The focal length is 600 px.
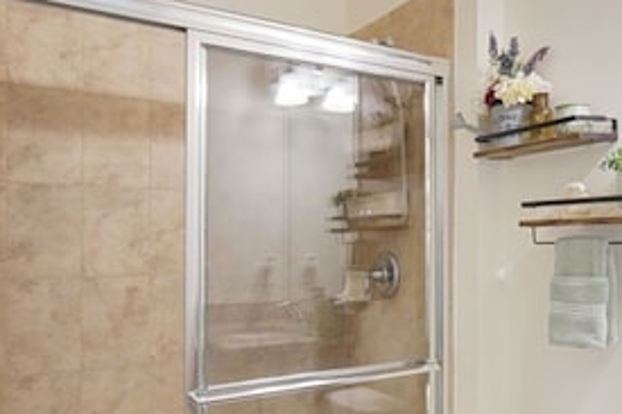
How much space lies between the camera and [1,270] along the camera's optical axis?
214 centimetres

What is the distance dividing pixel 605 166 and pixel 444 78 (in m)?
0.65

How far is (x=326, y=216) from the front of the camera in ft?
5.86

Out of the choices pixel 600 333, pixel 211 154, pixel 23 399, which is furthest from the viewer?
pixel 23 399

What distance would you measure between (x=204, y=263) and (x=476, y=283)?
2.63 feet

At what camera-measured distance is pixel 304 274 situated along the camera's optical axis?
1.74 meters

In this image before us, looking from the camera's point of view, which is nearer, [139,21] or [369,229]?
[139,21]

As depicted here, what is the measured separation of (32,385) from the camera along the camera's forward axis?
2.14 metres

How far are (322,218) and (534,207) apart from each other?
2.00ft

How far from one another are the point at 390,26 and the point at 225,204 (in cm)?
110

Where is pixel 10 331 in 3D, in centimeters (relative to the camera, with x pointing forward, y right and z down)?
(213, -91, 41)

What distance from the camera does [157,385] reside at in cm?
227

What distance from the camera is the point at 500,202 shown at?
1840 mm

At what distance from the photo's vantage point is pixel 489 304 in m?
1.81

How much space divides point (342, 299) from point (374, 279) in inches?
5.0

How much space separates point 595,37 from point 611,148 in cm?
31

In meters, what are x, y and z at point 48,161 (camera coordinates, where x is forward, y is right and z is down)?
(2.23, -0.82, -0.13)

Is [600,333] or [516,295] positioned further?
[516,295]

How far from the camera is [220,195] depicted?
163 cm

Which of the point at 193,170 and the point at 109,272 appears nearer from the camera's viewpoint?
the point at 193,170

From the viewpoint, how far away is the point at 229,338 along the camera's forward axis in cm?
163

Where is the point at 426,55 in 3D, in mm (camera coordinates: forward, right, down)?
(2055, 406, -511)

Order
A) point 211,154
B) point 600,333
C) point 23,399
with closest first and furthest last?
1. point 600,333
2. point 211,154
3. point 23,399
